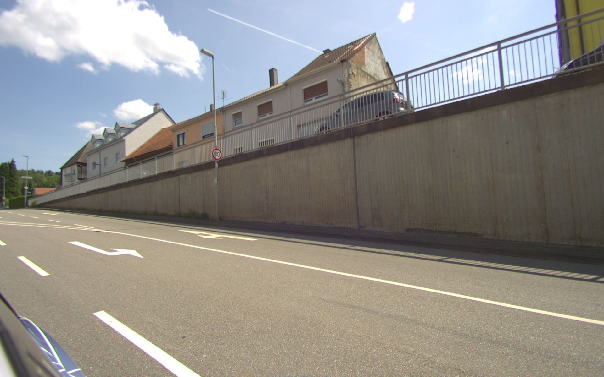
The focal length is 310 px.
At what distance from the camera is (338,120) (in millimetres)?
11918

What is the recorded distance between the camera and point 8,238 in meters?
11.5

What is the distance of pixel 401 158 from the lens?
9.68 metres

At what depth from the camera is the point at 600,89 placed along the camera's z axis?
6769 mm

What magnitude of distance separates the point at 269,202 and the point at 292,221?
4.93 feet

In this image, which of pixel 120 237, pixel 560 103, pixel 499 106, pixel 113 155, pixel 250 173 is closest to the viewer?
pixel 560 103

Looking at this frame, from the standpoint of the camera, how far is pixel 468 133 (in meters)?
8.45

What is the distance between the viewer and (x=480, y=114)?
8.25 metres

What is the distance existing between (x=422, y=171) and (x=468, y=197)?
141 centimetres

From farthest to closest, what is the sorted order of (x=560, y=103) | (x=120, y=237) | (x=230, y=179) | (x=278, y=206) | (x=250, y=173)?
(x=230, y=179)
(x=250, y=173)
(x=278, y=206)
(x=120, y=237)
(x=560, y=103)

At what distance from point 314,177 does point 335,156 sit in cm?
121

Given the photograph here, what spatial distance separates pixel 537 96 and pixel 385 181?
429 cm

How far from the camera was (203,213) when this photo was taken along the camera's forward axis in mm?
16697

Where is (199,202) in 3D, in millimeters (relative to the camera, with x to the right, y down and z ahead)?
(-5292, 775, 17049)

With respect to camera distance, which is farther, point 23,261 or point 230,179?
point 230,179

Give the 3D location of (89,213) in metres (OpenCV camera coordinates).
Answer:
(-17.41, 2.12, 26.24)

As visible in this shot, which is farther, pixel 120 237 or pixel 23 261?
pixel 120 237

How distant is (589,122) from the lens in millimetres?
6859

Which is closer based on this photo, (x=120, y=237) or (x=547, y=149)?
(x=547, y=149)

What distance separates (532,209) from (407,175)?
124 inches

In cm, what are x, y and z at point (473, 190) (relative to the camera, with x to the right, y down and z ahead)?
(468, 7, 835)

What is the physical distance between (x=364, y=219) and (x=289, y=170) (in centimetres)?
380

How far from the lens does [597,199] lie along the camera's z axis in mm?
6765
